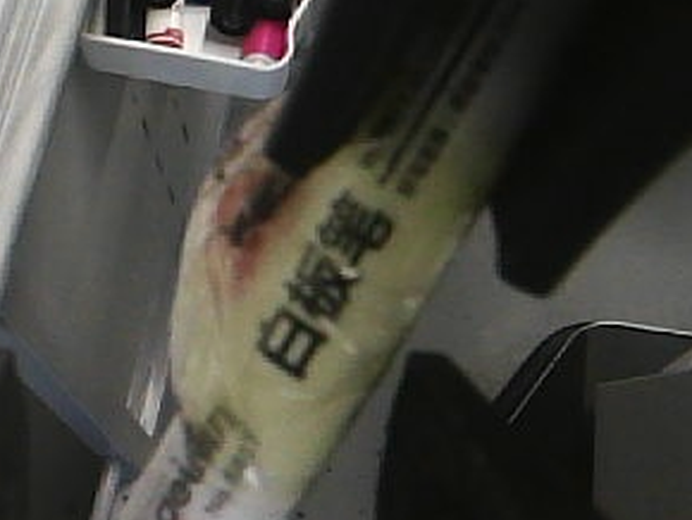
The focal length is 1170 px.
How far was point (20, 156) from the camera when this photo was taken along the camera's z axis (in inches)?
9.89

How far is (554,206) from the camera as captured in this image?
0.10 metres

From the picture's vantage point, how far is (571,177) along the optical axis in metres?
0.10

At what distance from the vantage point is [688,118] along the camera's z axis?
3.74 inches

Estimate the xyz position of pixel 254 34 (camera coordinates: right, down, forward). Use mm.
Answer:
(-34, -85, 439)

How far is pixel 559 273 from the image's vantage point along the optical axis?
109 mm

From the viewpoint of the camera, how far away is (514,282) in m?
0.11

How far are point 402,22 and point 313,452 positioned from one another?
0.162 feet

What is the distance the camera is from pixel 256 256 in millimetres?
108

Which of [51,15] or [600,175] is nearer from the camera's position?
[600,175]

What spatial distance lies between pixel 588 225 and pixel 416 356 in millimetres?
24

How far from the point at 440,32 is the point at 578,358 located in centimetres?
101.4

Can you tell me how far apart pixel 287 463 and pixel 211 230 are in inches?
0.95

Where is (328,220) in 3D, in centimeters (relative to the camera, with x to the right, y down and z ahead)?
(-0.2, -0.3, 10.3)

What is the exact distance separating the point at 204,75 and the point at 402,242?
345mm

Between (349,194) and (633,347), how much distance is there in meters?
1.01

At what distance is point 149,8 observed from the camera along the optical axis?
0.44 m

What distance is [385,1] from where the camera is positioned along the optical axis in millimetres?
83

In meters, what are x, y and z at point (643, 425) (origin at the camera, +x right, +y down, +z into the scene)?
(0.198, 0.109, 0.853)
